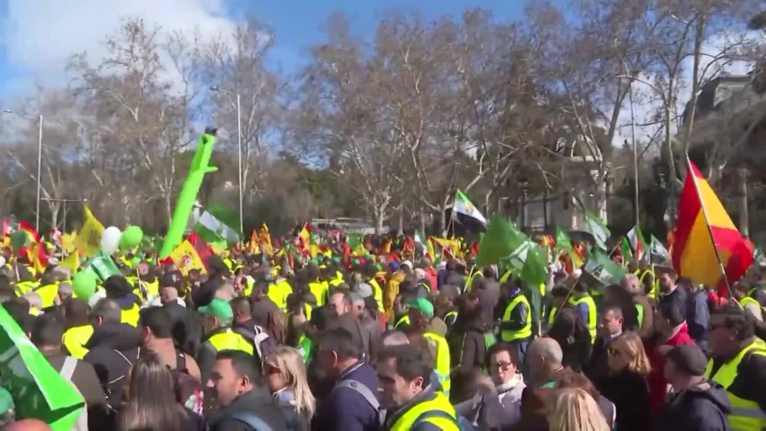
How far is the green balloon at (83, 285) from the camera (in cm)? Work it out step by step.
Endpoints: (85, 268), (85, 300)
Physical size ≈ 26.2 cm
Size in pixels = 300 − 268 = 32 px
Focal length ≈ 840 px
Distance = focal length × physical size ÷ size in pixels = 840 × 26.2 ÷ 32 = 687.8 cm
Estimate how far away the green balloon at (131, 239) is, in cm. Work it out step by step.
Endpoints: (131, 225), (131, 249)
Physical size ≈ 29.5 cm
Size in pixels = 249 − 225 = 24 px
Distance = focal length × physical size ÷ size in pixels = 840 × 29.5 ÷ 24 = 1032.5 cm
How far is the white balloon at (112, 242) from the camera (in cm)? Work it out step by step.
Endpoints: (114, 226), (106, 254)
Physical size ≈ 34.5 cm
Size in pixels = √((114 − 106)² + (254 − 226)²) = 29 px
Distance = focal length × physical size ÷ size in pixels = 840 × 34.5 ÷ 29 = 999.3 cm
